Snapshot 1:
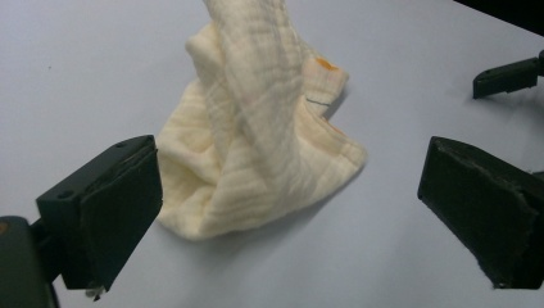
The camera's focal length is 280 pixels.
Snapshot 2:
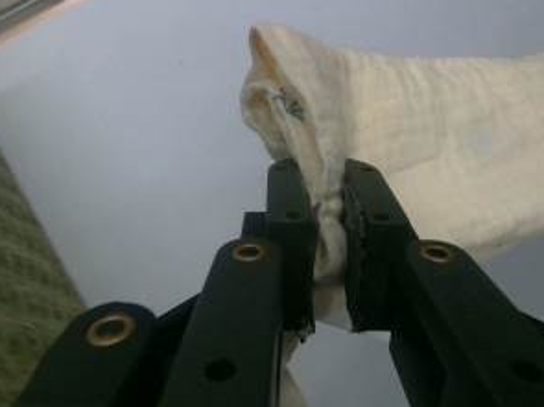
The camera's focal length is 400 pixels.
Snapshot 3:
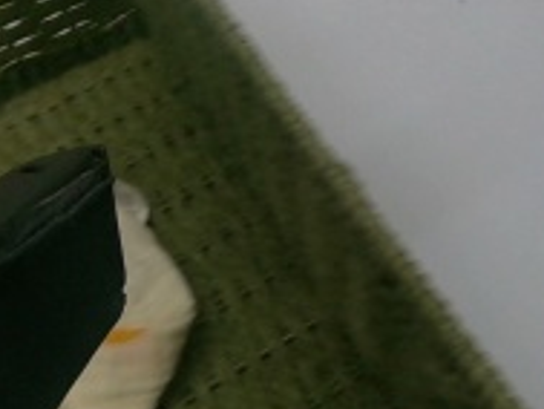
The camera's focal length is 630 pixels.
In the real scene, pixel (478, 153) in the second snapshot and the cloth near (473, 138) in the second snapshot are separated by 0.005 m, point to point.
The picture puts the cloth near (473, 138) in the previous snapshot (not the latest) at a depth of 0.124 m.
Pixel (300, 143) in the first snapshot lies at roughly 0.180 m from the camera.
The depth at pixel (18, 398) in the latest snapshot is 0.077 m.
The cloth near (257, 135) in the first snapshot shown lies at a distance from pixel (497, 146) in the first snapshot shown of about 0.194 m.
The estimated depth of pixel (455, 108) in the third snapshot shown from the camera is 0.286 m.
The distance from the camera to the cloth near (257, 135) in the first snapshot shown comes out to 0.131 m.
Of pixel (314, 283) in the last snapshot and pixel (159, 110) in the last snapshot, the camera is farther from pixel (159, 110) in the last snapshot.
